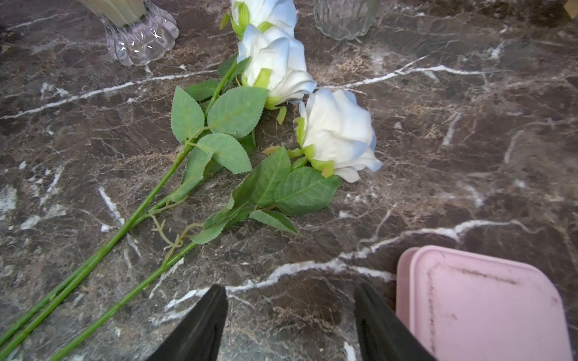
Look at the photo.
Question: Determine the axial distance between the fingertips and the marble at pixel <460, 73>.
Answer: 0.191 m

Question: Before approaching the marble at pixel <460, 73>, how far must I move horizontally and vertically to be lined up?
Answer: 0.192 m right and 0.088 m up

Question: depth from camera for the pink case at pixel <480, 309>
Answer: 0.126 m

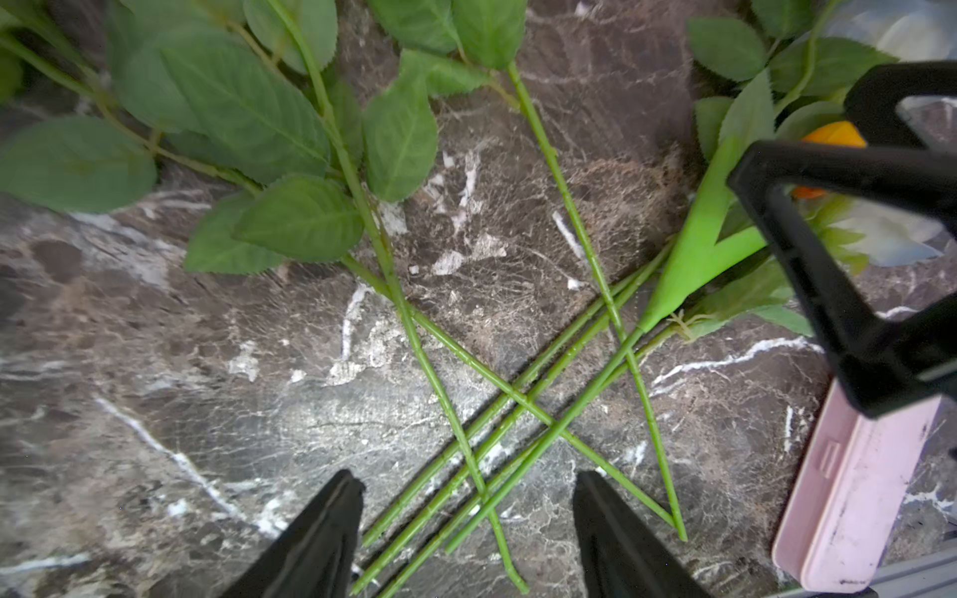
Question: Determine the axial distance between the fingertips and the thin green flower stem at pixel <530, 110>.
Answer: 0.142 m

Question: Before approaching the thin green flower stem at pixel <530, 110>, how far must I move horizontally and vertically to be lined up?
Answer: 0.034 m right and 0.091 m up

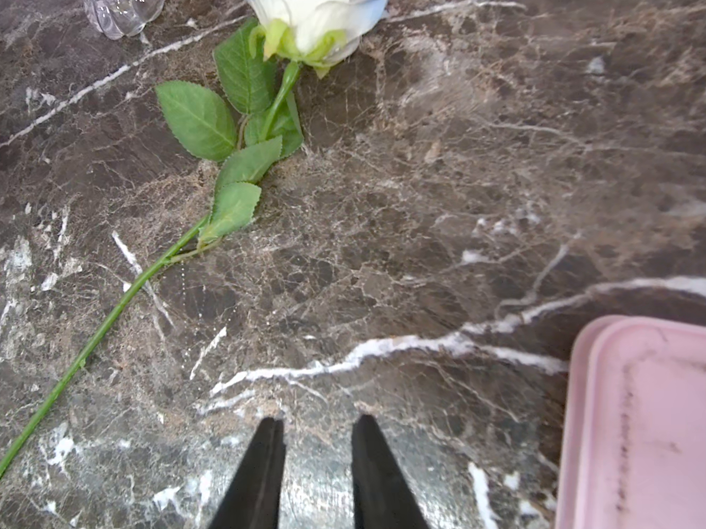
Question: Determine the axial distance between the fingertips and the marble at pixel <560, 160>.
Answer: 0.109 m

Question: Before approaching the marble at pixel <560, 160>, how far must I move horizontally and vertically to be lined up?
Answer: 0.120 m right and 0.041 m up

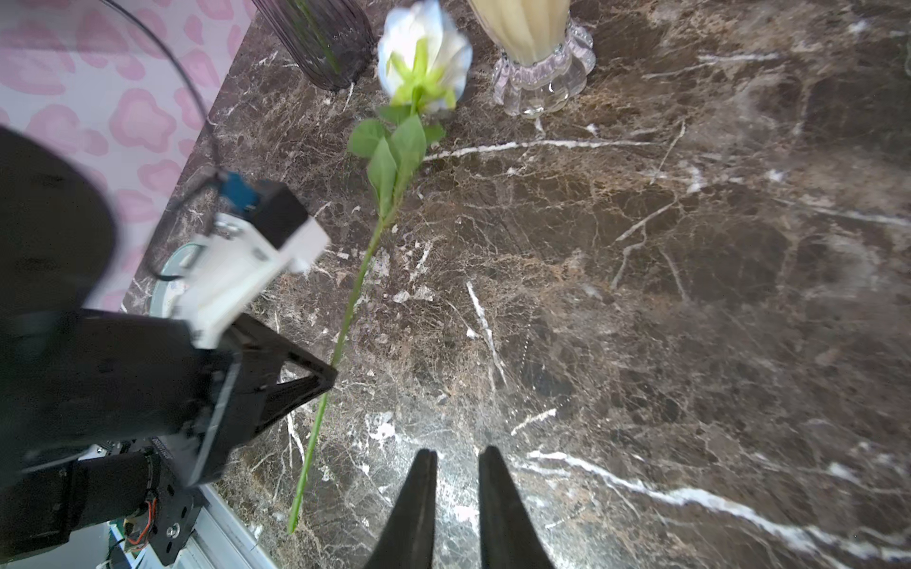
Question: Determine the axial distance between the fingertips and the marble at pixel <637, 303>.
Answer: 0.135 m

